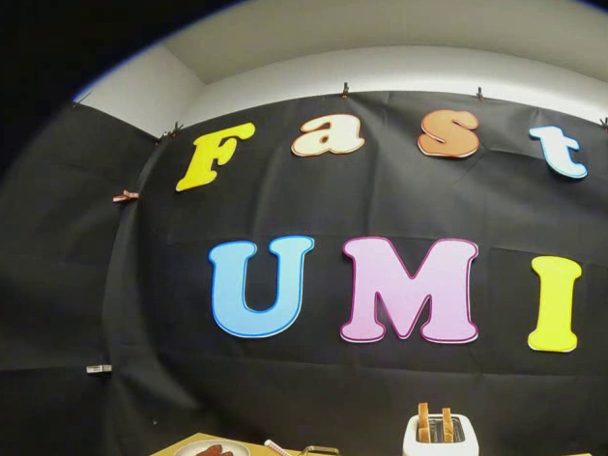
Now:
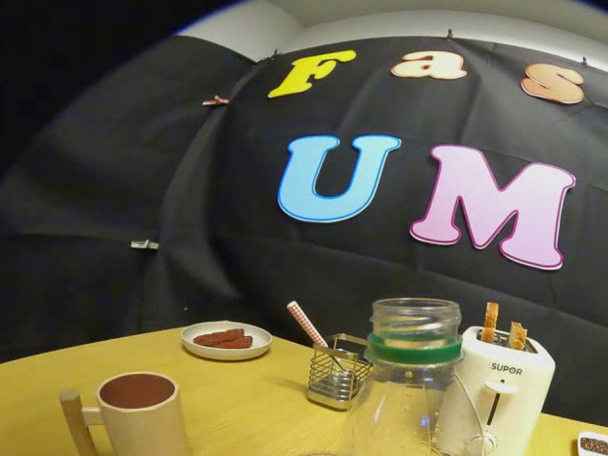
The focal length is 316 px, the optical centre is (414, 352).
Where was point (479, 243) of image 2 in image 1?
[403, 334]
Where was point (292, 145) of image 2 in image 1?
[212, 254]
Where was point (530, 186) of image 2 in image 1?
[437, 267]
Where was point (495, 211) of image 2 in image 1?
[411, 299]
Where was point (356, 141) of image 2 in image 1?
[272, 245]
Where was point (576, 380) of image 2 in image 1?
[512, 423]
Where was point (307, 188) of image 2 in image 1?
[239, 303]
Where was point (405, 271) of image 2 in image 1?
[344, 371]
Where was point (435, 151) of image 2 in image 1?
[347, 247]
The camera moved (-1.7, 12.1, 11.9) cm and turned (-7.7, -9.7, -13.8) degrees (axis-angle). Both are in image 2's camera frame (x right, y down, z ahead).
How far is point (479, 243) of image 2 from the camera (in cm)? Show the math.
Match in image 1: (403, 334)
Lens distortion: too large to triangulate
Depth ~ 63.8 cm
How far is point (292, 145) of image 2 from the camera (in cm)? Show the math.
Match in image 1: (212, 254)
Lens distortion: too large to triangulate
Depth ~ 67.2 cm
